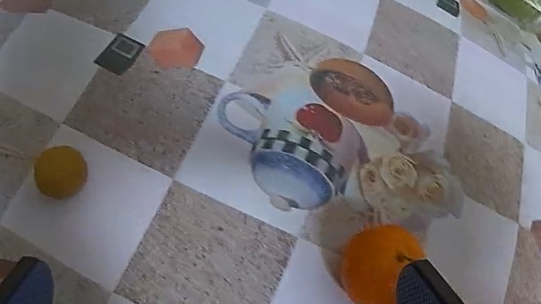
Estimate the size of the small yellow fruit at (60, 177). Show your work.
Actual size ~ 2.5 cm
Opposite edges: (60, 145), (60, 200)
Size in pixels = 200 - 145 = 55 px
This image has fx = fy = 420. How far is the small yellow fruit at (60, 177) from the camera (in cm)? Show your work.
Depth = focal length * actual size / size in pixels = 420 * 2.5 / 55 = 19.1 cm
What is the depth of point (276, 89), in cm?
22.5
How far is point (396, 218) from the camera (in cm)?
20.0
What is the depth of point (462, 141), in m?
0.224
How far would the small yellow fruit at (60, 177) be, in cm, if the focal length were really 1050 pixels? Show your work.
Depth = focal length * actual size / size in pixels = 1050 * 2.5 / 55 = 47.7 cm
